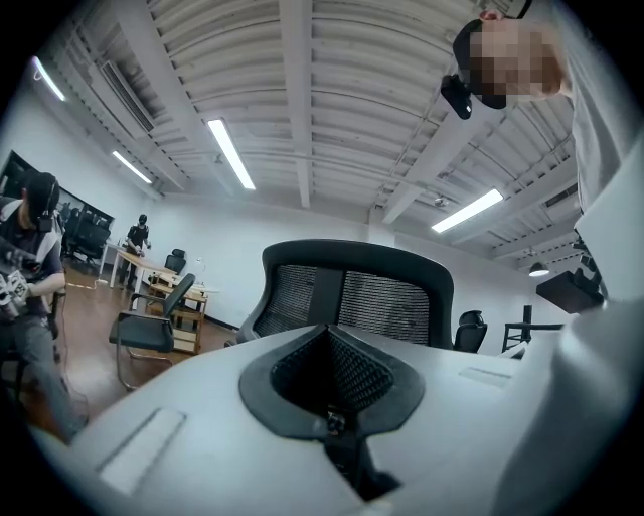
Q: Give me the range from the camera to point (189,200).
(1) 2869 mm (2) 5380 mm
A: (1)
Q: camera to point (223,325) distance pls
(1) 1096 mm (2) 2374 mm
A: (2)
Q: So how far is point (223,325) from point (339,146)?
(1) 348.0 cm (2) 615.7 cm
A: (1)
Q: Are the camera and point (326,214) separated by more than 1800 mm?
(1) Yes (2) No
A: (1)
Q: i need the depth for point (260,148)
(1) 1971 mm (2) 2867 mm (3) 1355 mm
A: (1)
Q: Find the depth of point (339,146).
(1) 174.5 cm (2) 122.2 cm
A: (1)
